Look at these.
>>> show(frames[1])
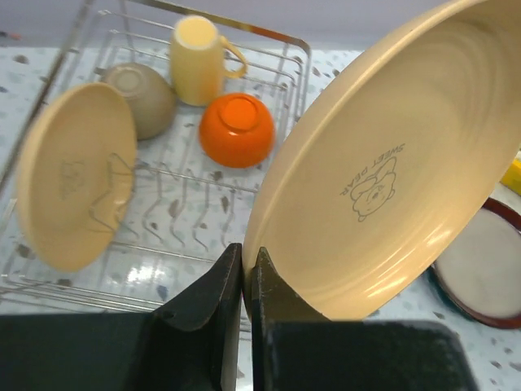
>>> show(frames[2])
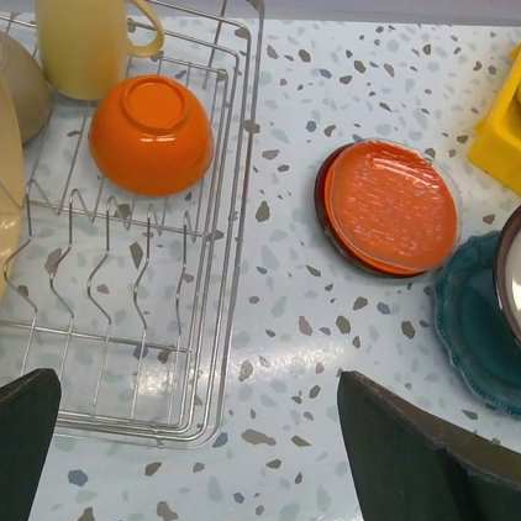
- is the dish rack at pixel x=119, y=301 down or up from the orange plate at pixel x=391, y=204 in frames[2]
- down
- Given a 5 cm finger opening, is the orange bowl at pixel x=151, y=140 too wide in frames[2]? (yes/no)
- yes
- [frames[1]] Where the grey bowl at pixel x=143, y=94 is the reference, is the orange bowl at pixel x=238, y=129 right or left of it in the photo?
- right
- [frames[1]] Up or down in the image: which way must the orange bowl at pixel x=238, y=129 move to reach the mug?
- up
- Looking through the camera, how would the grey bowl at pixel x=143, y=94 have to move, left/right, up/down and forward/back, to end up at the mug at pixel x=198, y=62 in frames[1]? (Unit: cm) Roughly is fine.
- right by 7 cm, up by 4 cm and back by 0 cm
